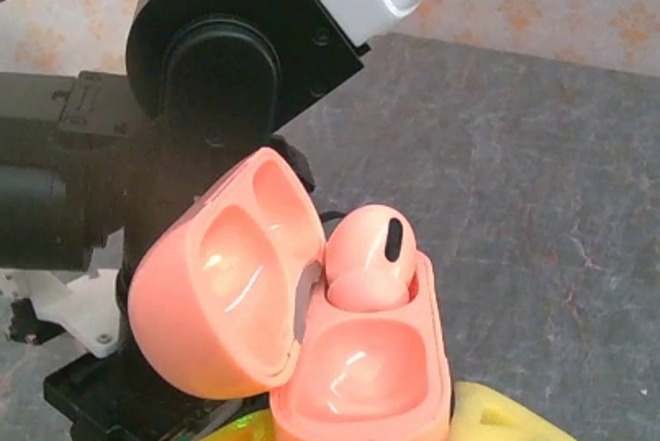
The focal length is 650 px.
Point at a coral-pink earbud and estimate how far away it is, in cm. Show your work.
Position in the image: (369, 253)
Edges: (326, 259), (415, 259)
Size in the image = 415 - 326 = 89 px
Real size ≈ 1.4 cm
Distance = focal length · real size / size in the image = 650 · 1.4 / 89 = 10.2 cm
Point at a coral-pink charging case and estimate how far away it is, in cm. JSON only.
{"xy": [264, 287], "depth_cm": 8.6}
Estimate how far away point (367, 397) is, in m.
0.081
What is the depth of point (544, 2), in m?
0.792
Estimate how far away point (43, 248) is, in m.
0.226
